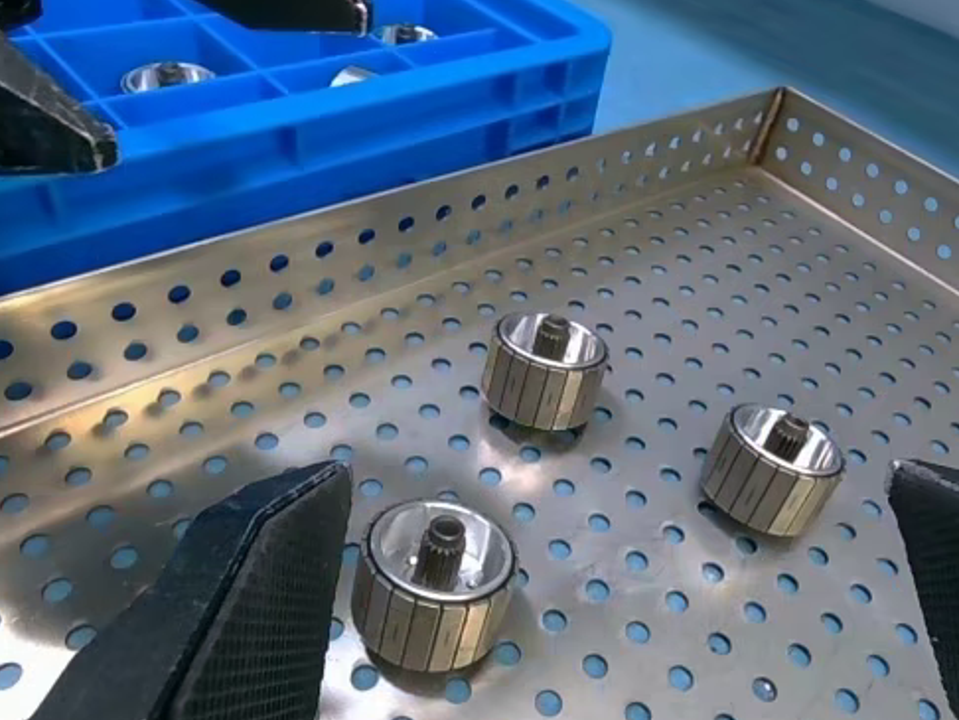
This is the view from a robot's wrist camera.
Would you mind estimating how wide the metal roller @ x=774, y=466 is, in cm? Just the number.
3.3
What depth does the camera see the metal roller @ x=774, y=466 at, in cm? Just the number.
20.5
